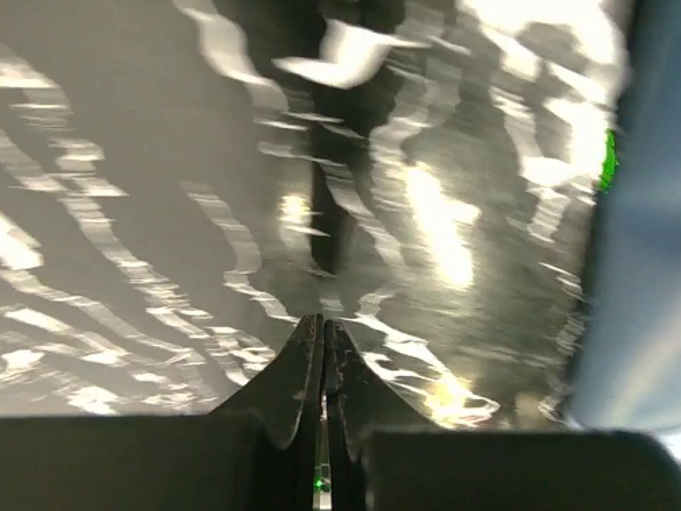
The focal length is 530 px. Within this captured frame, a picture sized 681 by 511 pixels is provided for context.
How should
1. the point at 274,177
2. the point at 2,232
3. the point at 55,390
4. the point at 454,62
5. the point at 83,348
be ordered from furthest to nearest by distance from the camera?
the point at 55,390, the point at 83,348, the point at 2,232, the point at 274,177, the point at 454,62

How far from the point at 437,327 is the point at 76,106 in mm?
118

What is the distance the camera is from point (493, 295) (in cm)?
15.2

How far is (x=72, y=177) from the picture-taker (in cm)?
12.1

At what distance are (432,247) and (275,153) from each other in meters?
0.05

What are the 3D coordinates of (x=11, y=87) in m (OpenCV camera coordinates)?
(-0.064, -0.032, 0.101)

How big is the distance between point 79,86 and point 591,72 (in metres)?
0.09

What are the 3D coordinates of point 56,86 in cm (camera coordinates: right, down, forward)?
(-5.5, -3.2, 10.1)

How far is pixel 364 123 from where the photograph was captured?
0.10 metres

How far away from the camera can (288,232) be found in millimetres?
134

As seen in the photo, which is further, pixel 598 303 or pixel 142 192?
pixel 598 303

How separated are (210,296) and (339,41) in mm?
94

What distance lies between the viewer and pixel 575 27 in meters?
0.09

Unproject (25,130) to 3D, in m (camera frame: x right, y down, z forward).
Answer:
(-0.066, -0.026, 0.110)

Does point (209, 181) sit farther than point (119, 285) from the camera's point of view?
No

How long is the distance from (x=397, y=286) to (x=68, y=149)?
0.09 m

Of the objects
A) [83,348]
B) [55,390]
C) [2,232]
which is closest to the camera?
[2,232]

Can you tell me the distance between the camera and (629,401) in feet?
0.68

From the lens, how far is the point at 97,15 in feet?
0.29

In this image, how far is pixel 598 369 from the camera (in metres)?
0.19

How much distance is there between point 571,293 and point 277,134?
0.10m

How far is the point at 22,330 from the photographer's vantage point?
0.614 ft

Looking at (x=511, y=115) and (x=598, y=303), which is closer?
(x=511, y=115)
